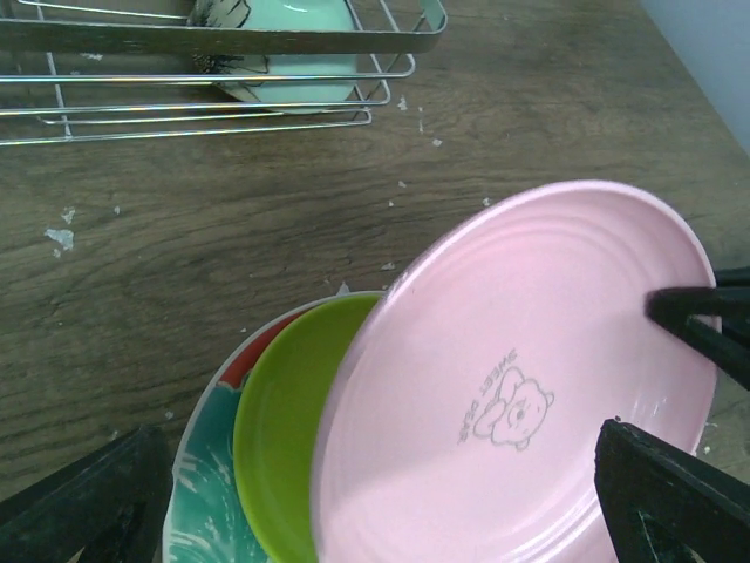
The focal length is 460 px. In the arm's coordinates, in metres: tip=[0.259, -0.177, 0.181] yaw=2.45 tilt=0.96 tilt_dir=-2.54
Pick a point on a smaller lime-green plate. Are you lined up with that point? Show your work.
Smaller lime-green plate: at (275, 434)
Going straight down, the gripper lands at: (320, 474)
Error right in the picture ~ -0.002 m
Error up in the picture ~ 0.024 m
Picture right, in the arm's axes = (cos(yaw), sin(yaw)) = (cos(2.45), sin(2.45)) = (-0.770, 0.638)
Picture up, in the arm's axes = (-sin(yaw), cos(yaw)) = (-0.638, -0.770)
Move = error right * picture right + error up * picture up = -0.002 * (-0.770, 0.638) + 0.024 * (-0.638, -0.770) = (-0.014, -0.020) m
New position = tip + move = (0.259, -0.177) + (-0.014, -0.020) = (0.245, -0.197) m
Distance to move = sqrt((-0.014)**2 + (-0.020)**2) = 0.024 m
Lined up (within 0.02 m)? 0.024 >= 0.02, so no
